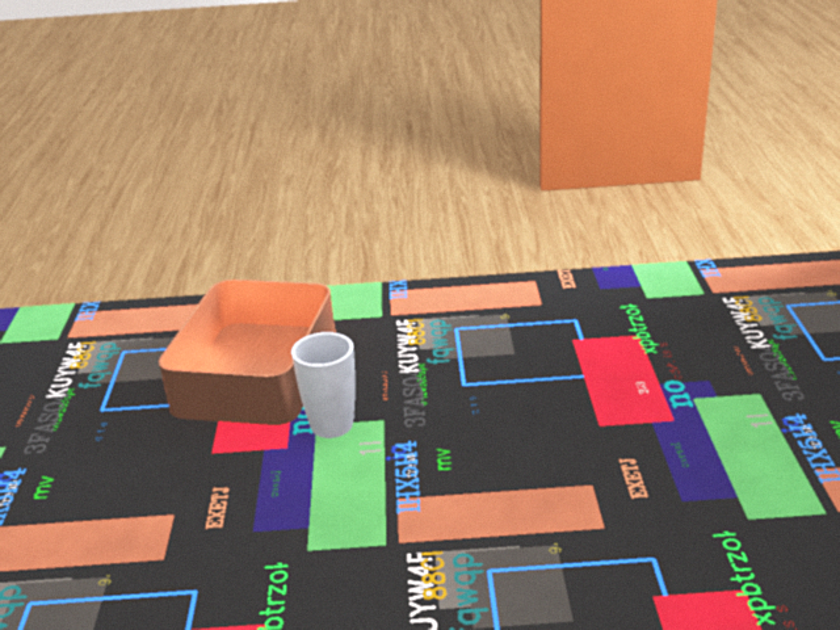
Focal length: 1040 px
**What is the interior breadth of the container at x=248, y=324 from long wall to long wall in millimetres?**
129

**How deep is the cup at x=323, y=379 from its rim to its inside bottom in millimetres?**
80

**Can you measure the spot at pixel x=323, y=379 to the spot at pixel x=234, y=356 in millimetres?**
204

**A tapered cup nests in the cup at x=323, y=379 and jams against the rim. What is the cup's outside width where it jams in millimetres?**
51

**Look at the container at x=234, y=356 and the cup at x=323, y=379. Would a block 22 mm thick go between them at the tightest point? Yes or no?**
no

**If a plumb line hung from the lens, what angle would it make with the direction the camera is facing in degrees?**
59

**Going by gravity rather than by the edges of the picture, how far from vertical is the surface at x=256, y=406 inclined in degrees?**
0

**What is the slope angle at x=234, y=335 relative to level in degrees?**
0

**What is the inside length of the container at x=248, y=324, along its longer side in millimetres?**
173

